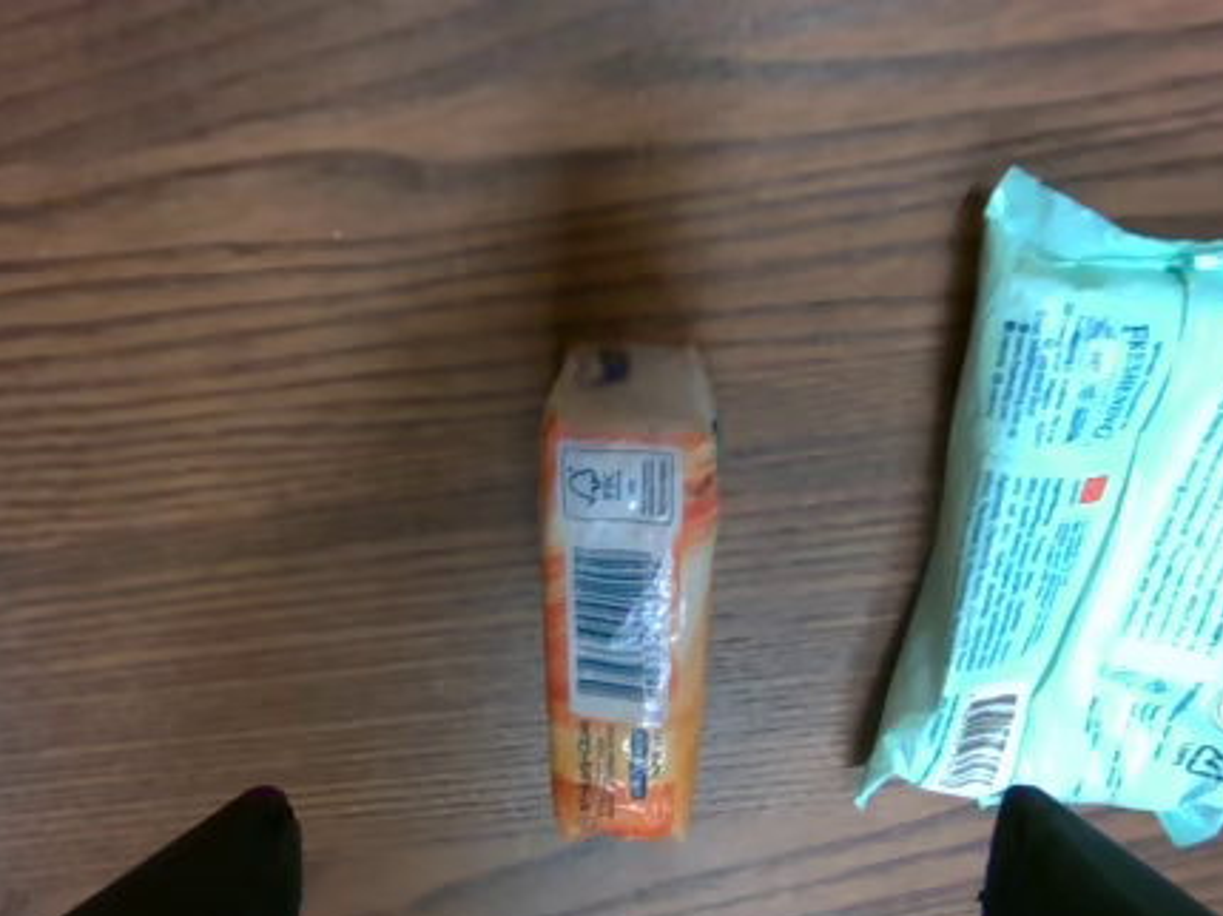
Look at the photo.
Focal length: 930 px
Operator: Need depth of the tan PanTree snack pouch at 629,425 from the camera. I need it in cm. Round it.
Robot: Approximately 13 cm.
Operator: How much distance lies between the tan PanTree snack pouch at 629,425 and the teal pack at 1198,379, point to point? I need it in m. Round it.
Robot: Approximately 0.10 m.
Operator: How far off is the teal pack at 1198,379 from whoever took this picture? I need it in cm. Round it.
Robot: Approximately 15 cm.
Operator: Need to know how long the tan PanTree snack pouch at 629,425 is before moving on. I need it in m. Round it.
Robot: Approximately 0.08 m.
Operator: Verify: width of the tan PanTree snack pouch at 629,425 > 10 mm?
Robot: Yes.
